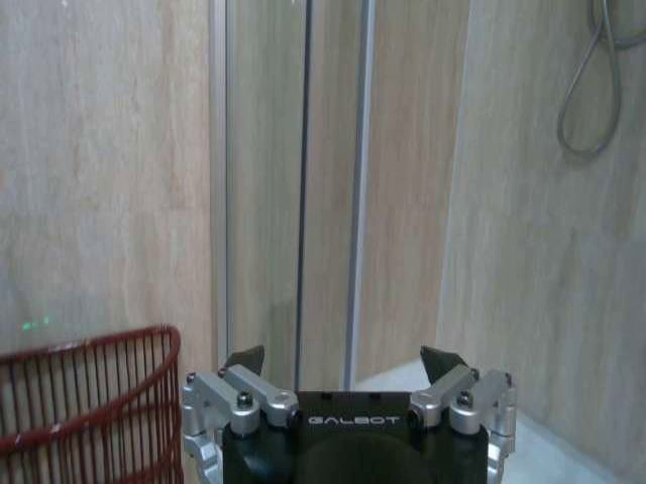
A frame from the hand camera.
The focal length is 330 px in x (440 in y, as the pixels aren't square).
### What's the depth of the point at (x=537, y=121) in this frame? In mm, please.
Looks like 962 millimeters.

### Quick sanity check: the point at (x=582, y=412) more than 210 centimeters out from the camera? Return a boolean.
false

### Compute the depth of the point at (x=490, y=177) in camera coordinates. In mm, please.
1089 millimeters, roughly.

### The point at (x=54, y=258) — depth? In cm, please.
Somewhere near 63.6 centimeters.

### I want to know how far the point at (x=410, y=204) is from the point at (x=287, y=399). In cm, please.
It's about 104.3 centimeters.

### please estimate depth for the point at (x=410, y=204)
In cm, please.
Somewhere near 112.5 centimeters.

